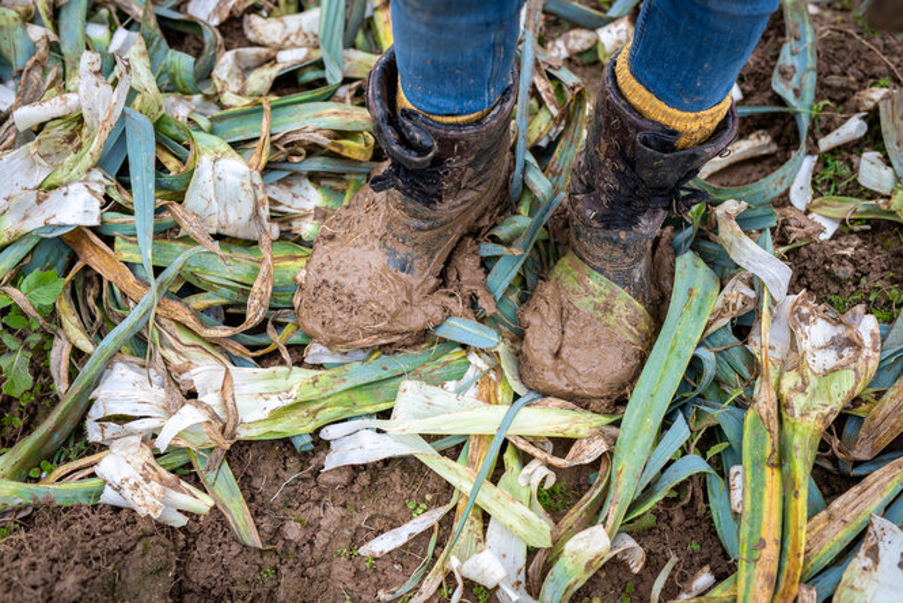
| which farther the yellow sock cuff at <666, 113> vs the point at <192, 42> | The point at <192, 42> |
| which farther the muddy boot at <613, 254> vs the boot shaft at <436, 148> | The muddy boot |
| which farther the point at <401, 276> vs the point at <587, 29> | The point at <587, 29> |
| camera-to-point at <133, 432> distance | 78.8 cm |
| the yellow sock cuff at <666, 113> to the boot shaft at <436, 148> dist | 17.9 cm |
